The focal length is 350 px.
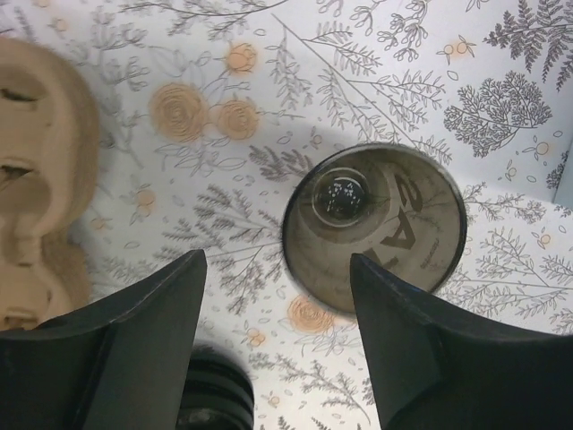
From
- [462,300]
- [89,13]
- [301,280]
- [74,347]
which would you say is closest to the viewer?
[74,347]

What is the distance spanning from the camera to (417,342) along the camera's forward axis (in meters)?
0.077

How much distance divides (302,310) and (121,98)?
8.09 inches

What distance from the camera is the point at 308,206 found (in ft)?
0.784

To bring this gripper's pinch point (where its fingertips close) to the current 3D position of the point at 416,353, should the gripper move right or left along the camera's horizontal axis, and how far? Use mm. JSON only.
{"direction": "right", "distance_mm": 32}

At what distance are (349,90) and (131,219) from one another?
0.182 m

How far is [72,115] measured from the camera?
17.8 cm

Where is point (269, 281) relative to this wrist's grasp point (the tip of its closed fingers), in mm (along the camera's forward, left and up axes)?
(127, 7, -32)

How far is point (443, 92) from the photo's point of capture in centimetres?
24.0

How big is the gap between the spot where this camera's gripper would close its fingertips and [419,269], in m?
0.082

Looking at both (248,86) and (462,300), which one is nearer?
(248,86)

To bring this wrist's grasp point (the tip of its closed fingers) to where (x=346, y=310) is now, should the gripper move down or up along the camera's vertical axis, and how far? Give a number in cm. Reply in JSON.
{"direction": "down", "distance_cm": 2.9}

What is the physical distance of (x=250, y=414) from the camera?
0.864 feet

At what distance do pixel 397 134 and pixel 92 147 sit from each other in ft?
0.646

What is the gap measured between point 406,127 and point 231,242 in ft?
0.498

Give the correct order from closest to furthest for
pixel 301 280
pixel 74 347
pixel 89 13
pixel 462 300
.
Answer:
pixel 74 347, pixel 301 280, pixel 89 13, pixel 462 300

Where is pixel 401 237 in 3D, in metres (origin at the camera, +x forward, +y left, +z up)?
(0.202, -0.070, -0.011)

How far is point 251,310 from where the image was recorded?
28.4cm

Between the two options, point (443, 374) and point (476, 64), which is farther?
point (476, 64)

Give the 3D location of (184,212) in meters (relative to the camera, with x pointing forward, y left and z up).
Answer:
(0.260, 0.070, 0.004)

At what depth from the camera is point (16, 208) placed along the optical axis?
7.71 inches

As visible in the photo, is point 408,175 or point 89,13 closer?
point 408,175

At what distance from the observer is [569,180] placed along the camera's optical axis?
0.253 metres

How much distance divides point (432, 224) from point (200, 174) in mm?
157

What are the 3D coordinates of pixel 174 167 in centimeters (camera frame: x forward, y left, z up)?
(25.0, 7.5, 3.6)

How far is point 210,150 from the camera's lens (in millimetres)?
248

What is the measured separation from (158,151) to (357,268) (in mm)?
173
